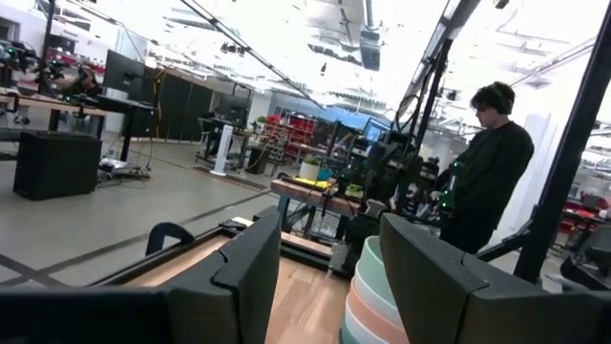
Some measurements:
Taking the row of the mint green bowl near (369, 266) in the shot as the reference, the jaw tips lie above it.
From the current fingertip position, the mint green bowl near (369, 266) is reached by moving 4.8 cm right, 12.5 cm down and 14.8 cm forward.
